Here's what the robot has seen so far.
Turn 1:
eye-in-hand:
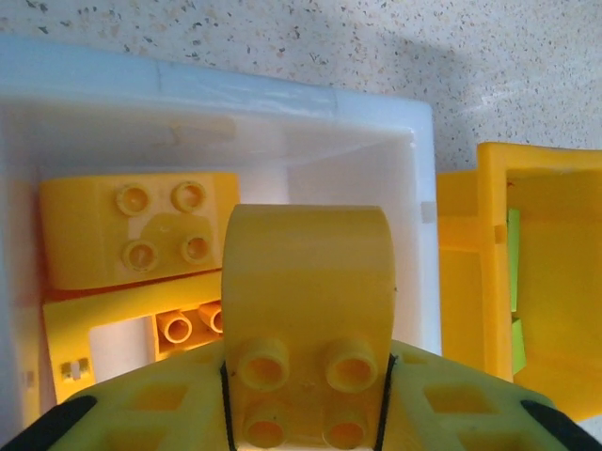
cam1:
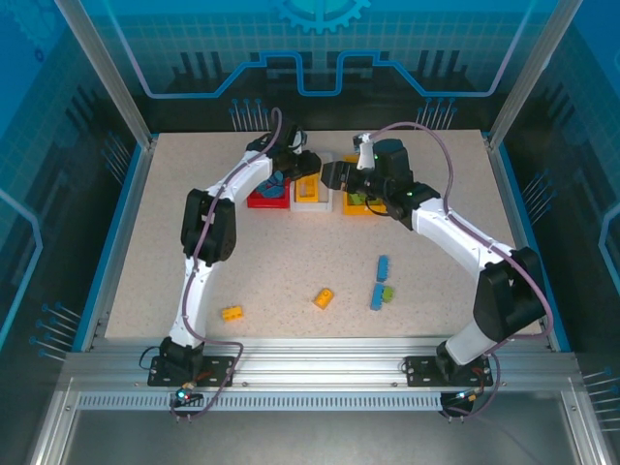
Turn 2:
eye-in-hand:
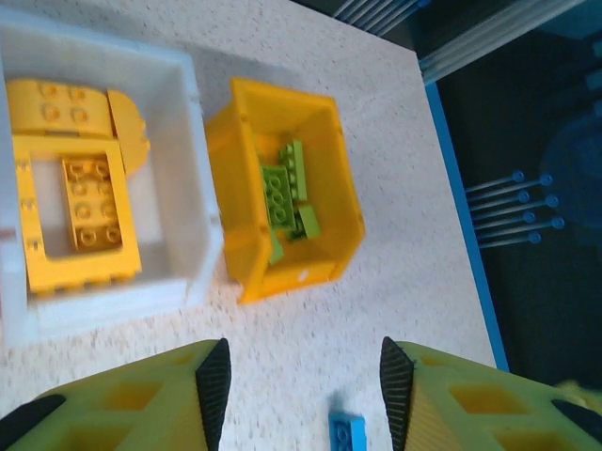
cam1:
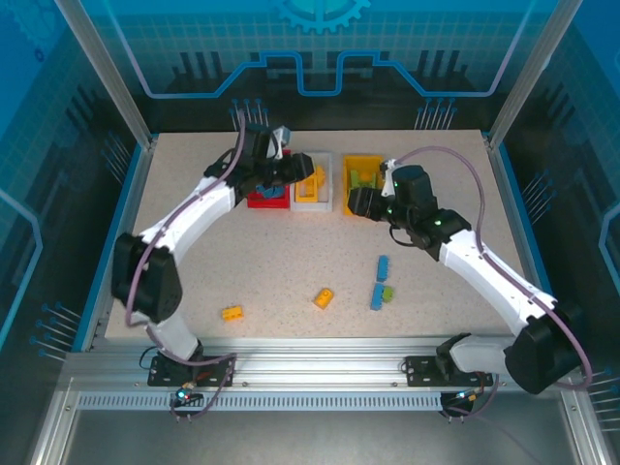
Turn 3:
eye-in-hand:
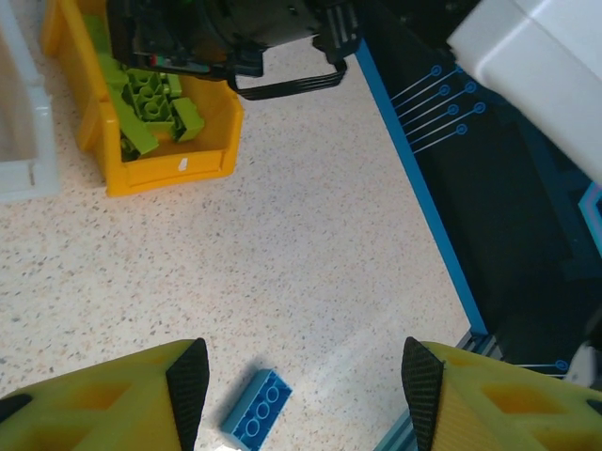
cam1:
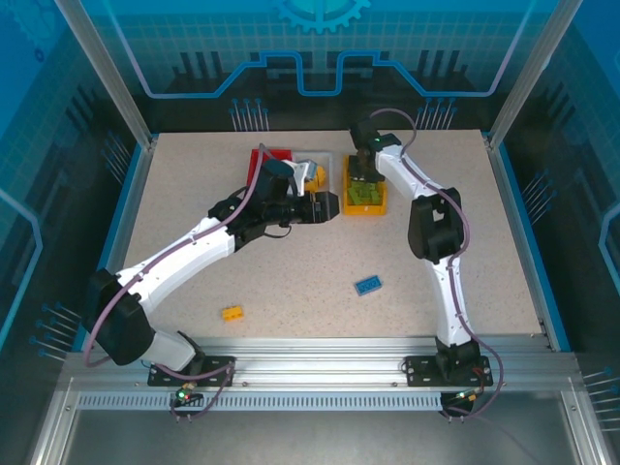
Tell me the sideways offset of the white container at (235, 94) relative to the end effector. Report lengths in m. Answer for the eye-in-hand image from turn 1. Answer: It comes to 0.017 m to the left.
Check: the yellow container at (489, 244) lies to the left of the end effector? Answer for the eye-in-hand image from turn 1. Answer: nope
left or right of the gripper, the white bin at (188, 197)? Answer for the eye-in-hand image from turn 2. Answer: Left.
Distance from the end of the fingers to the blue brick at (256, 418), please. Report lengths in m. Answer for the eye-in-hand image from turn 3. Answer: My estimate: 0.264 m.
